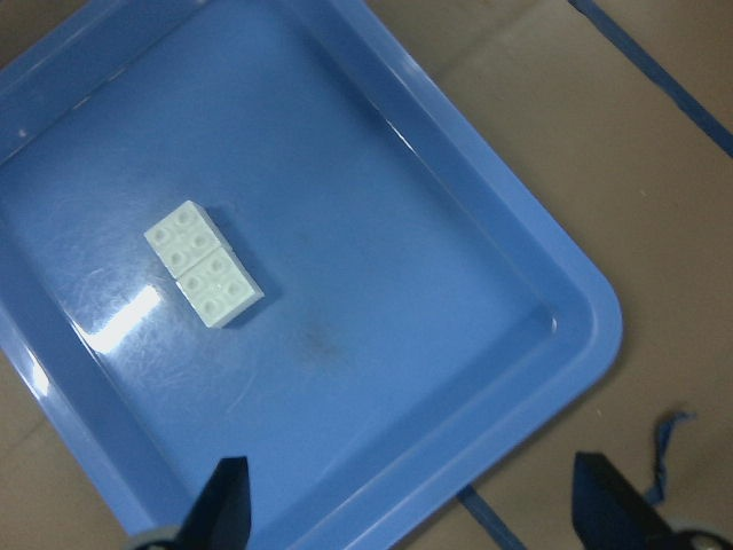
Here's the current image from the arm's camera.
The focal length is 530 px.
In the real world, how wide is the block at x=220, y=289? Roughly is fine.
Approximately 0.03 m.
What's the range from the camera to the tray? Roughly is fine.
0.29 m, roughly.
